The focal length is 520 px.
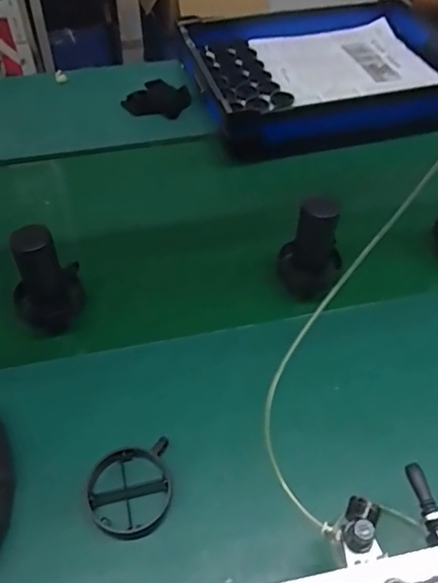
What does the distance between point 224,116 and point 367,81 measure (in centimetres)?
42.8

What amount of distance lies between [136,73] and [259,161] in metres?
0.423

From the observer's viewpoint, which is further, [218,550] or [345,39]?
[345,39]

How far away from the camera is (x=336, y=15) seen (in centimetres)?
147.5

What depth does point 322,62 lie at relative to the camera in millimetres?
1295

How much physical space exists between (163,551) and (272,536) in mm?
126

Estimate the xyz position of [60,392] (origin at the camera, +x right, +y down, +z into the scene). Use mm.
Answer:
(-218, 139, 710)

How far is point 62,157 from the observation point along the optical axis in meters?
1.079

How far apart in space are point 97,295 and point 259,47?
876 millimetres

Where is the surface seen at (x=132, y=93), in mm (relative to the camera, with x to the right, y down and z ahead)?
(-199, -453, 1193)

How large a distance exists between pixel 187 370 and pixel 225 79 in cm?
81.6

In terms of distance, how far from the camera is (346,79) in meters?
1.251

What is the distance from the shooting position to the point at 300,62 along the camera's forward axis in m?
1.330

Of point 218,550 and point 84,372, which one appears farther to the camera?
point 84,372

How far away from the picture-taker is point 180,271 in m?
0.876

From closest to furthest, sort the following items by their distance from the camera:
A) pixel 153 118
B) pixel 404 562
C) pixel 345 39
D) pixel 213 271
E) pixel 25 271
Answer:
pixel 404 562 < pixel 25 271 < pixel 213 271 < pixel 153 118 < pixel 345 39

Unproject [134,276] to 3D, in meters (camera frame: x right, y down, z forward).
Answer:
(-0.141, -0.024, 0.866)

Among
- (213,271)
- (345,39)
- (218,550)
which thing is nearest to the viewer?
(218,550)

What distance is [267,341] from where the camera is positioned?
2.461 ft

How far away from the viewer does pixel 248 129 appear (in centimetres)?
106.2

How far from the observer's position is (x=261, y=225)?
35.37 inches

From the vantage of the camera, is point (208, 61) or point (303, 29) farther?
point (303, 29)

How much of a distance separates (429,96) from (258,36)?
511mm
